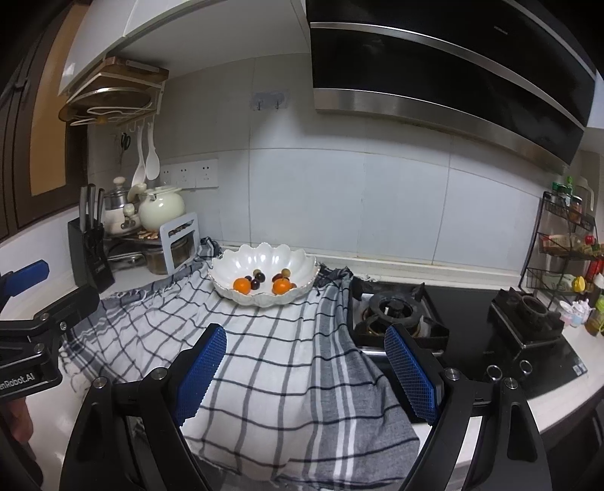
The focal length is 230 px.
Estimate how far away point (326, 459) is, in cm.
21.6
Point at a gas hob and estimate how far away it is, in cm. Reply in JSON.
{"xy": [396, 310], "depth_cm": 44.9}
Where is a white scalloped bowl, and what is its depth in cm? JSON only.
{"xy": [264, 257], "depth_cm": 69.5}
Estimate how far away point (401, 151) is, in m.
0.558
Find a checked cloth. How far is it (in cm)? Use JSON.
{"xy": [264, 359], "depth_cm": 38.7}
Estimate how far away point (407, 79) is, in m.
0.368
